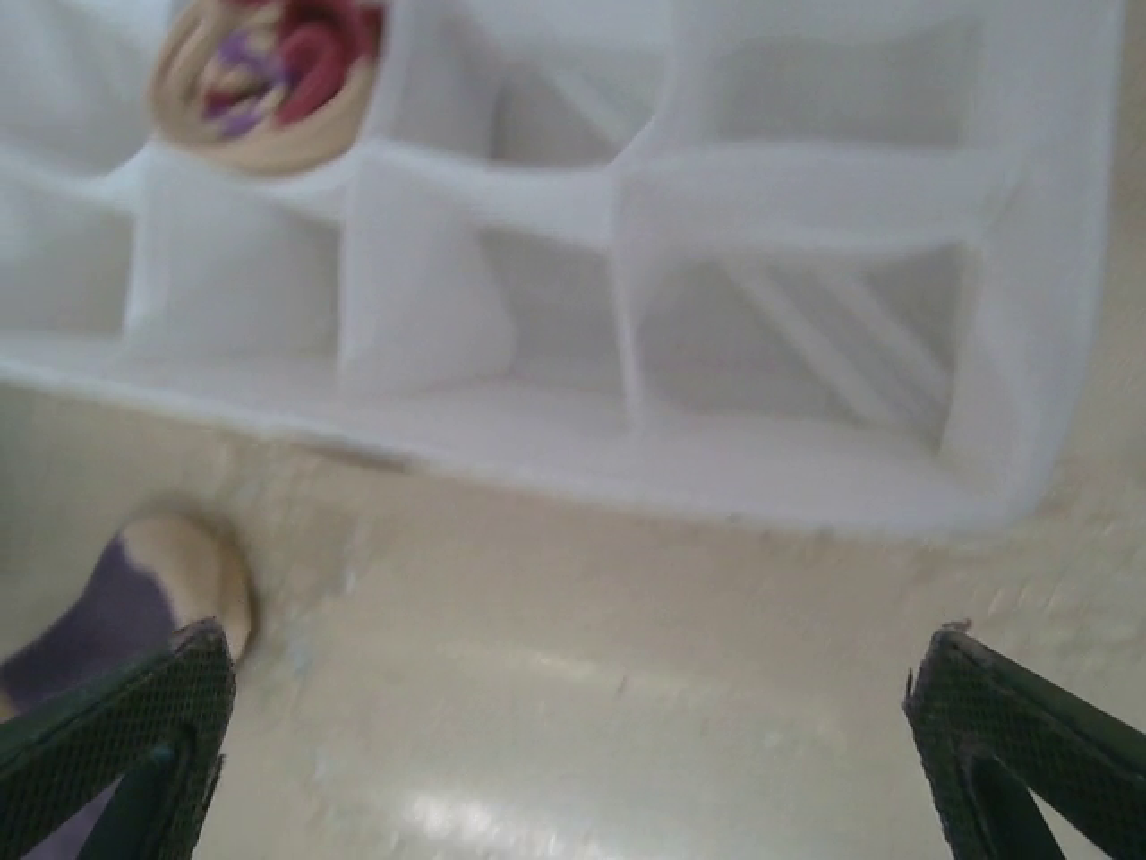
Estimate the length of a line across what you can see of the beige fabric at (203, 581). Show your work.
Actual span ≈ 7.0 cm
Opposite edges: (154, 517), (248, 641)
Span in the image = √((248 − 154)² + (641 − 517)²) = 156 px
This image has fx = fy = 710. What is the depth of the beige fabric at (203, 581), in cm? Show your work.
Depth = focal length × actual span ÷ span in the image = 710 × 7.0 ÷ 156 = 31.9 cm
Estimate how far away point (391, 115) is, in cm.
19.5
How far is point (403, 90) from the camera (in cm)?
19.9
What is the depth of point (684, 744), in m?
0.241
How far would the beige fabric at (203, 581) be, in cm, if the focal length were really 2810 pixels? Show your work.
Depth = focal length × actual span ÷ span in the image = 2810 × 7.0 ÷ 156 = 126.1 cm
